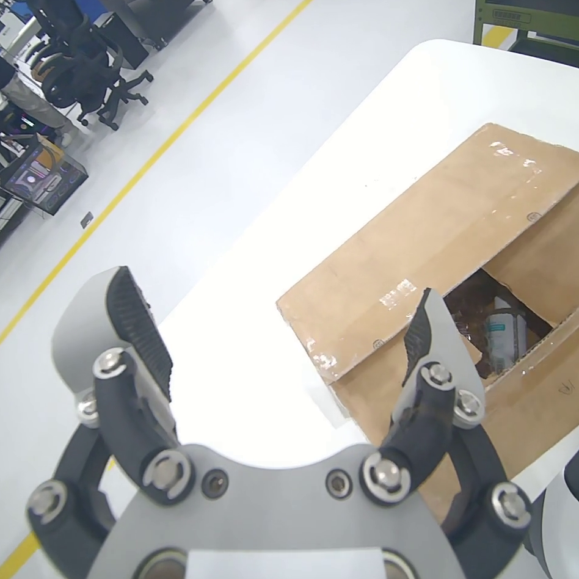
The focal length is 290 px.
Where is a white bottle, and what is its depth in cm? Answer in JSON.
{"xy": [507, 339], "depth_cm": 32.8}
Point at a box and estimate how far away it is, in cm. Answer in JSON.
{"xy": [513, 207], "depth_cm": 25.4}
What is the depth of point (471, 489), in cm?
7.1
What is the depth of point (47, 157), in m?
2.171
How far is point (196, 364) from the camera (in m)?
0.537
